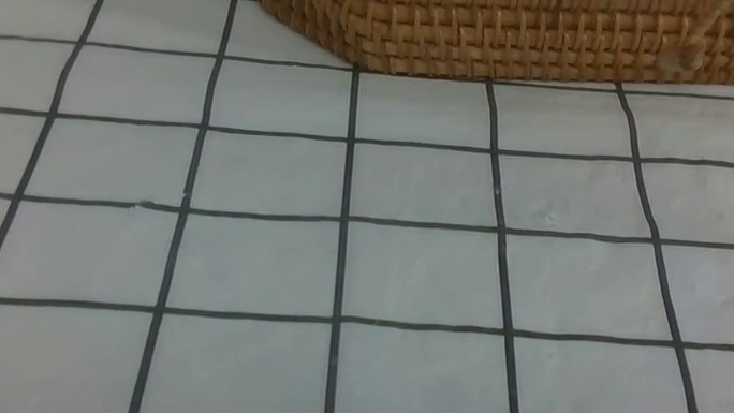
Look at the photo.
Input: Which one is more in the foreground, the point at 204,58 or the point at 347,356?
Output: The point at 347,356.
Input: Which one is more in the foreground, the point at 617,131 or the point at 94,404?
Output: The point at 94,404.
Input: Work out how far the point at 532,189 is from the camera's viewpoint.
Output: 0.303m.
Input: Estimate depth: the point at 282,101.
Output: 0.327m.
